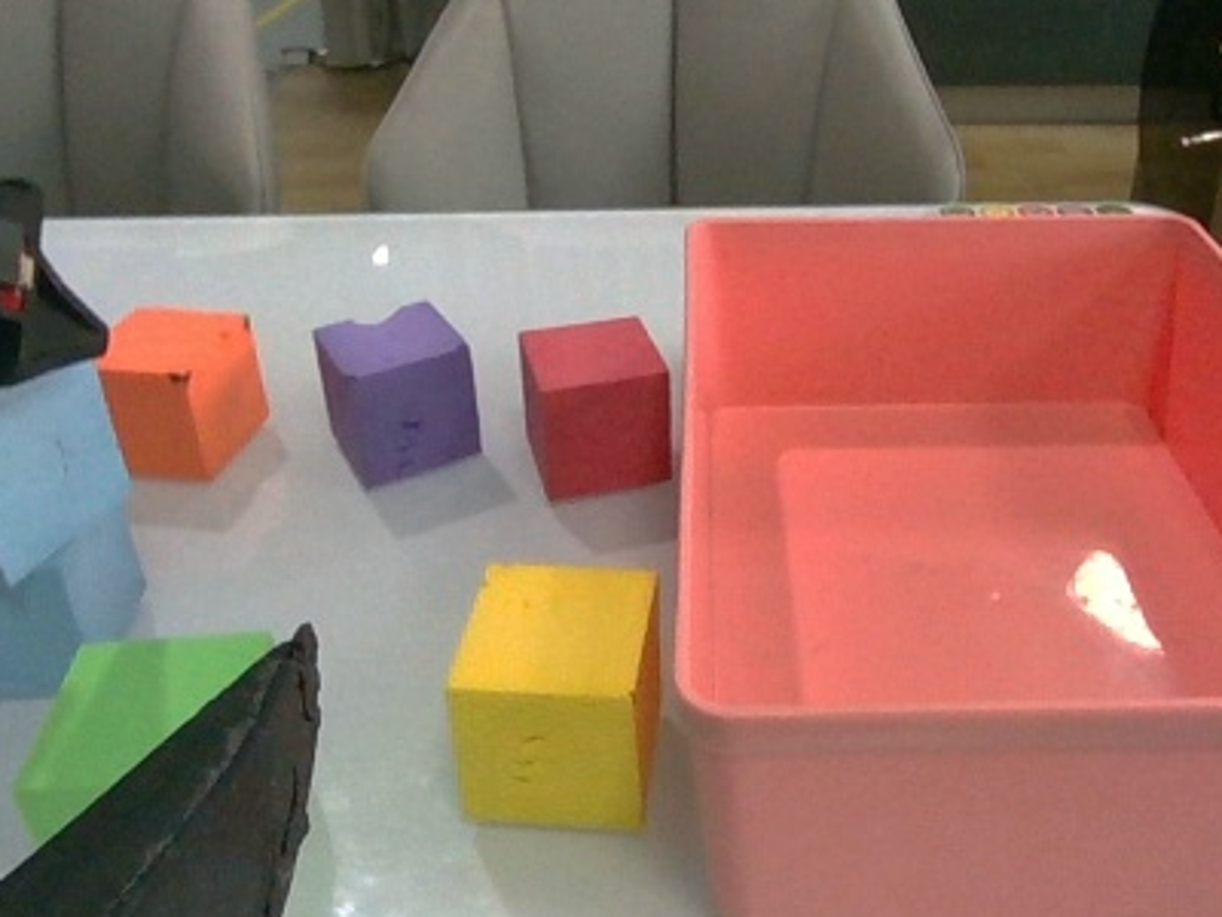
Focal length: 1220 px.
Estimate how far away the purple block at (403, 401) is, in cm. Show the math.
Real span ≈ 7.4 cm
Edge pixels: (383, 321), (421, 469)
Span in the image = √((421 − 383)² + (469 − 321)²) = 153 px
Distance = focal length × real span ÷ span in the image = 1220 × 7.4 ÷ 153 = 59.0 cm
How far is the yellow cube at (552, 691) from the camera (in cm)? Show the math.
Real span ≈ 8.5 cm
Edge pixels: (552, 567), (552, 823)
Span in the image = 823 − 567 = 256 px
Distance = focal length × real span ÷ span in the image = 1220 × 8.5 ÷ 256 = 40.5 cm
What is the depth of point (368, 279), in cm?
79.6
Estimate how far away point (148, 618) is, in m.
0.506
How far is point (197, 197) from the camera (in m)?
1.017
